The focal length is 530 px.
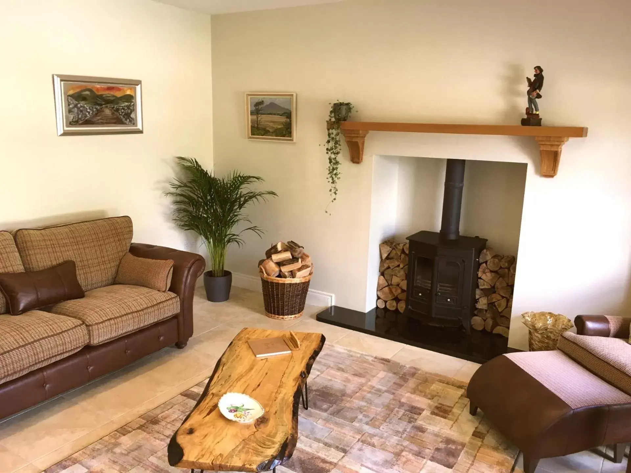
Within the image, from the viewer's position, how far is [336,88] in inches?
168

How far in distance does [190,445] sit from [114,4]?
3450mm

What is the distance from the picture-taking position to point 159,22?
14.5 ft

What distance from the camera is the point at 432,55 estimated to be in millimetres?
3803

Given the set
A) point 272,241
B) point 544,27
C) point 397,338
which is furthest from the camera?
point 272,241

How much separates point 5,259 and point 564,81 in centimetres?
369

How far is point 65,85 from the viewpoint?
3787 mm

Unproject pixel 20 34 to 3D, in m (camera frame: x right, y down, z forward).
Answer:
(-1.94, -1.33, 3.49)

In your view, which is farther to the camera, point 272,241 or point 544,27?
point 272,241

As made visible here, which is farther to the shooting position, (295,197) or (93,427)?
(295,197)

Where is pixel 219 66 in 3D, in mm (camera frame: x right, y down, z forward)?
(-897, -1578, 4926)

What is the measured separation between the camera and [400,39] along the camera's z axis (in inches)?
154

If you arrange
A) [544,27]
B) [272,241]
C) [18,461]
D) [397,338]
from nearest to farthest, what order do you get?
[18,461], [544,27], [397,338], [272,241]

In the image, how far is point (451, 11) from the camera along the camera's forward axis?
368 cm

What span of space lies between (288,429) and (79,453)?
120 centimetres

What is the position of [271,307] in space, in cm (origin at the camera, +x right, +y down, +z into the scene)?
(-36, 59, 437)

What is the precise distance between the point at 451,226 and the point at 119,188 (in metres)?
2.67

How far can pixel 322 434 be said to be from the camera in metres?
2.81

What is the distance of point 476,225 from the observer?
427cm

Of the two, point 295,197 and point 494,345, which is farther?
point 295,197

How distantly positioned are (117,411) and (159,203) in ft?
6.93

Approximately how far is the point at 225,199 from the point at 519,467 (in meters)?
3.02

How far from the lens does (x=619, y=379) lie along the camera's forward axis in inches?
101
